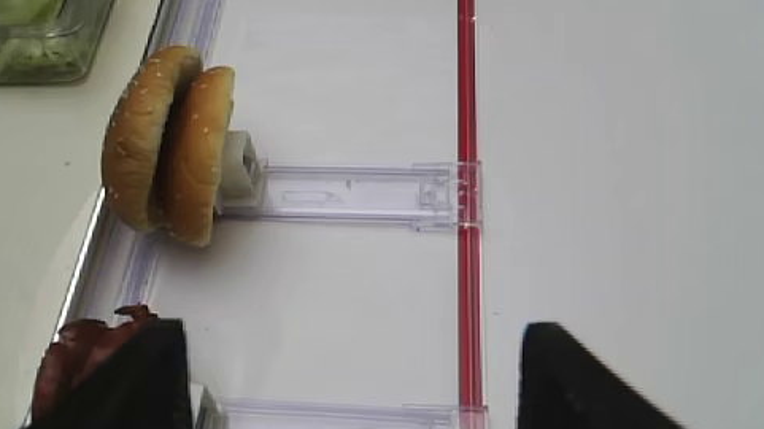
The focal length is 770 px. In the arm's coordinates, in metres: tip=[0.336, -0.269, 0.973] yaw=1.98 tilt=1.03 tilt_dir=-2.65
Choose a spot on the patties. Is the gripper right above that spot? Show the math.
Patties: at (83, 358)
Spot straight below the gripper: below the image
Offset right in the image ≈ -0.125 m
Offset up in the image ≈ 0.076 m
Image right, in the arm's axes = (cos(yaw), sin(yaw)) = (cos(1.98), sin(1.98)) = (-0.398, 0.917)
Image up, in the arm's axes = (-sin(yaw), cos(yaw)) = (-0.917, -0.398)
Move = offset right × image right + offset up × image up = -0.125 × (-0.398, 0.917) + 0.076 × (-0.917, -0.398) = (-0.020, -0.145) m
Target = tip + move = (0.336, -0.269) + (-0.020, -0.145) = (0.316, -0.414) m
Length of the move = √((-0.020)² + (-0.145)²) = 0.146 m
Lined up (within 0.02 m)? 0.146 ≥ 0.02, so no
